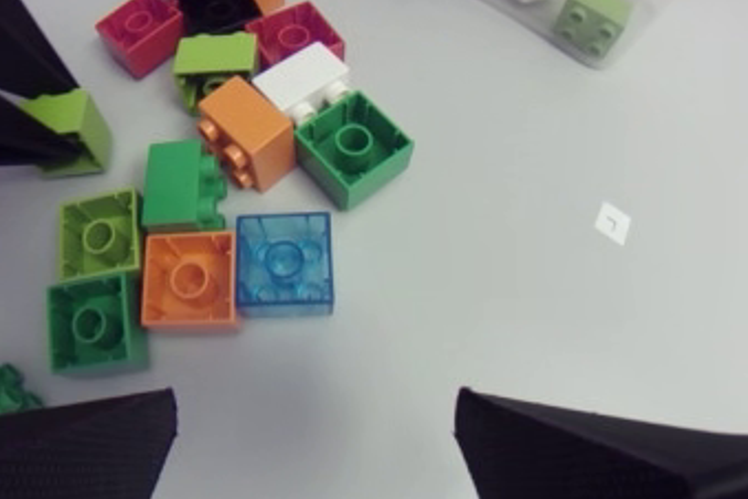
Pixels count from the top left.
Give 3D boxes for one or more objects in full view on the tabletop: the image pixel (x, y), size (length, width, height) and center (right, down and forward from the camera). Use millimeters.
green toy brick: [186, 186], [32, 25, 31], [-65, -18, 172] mm
green toy brick: [93, 321], [35, 32, 24], [-96, 28, 157] mm
green toy brick: [351, 149], [35, 34, 23], [-8, -35, 188] mm

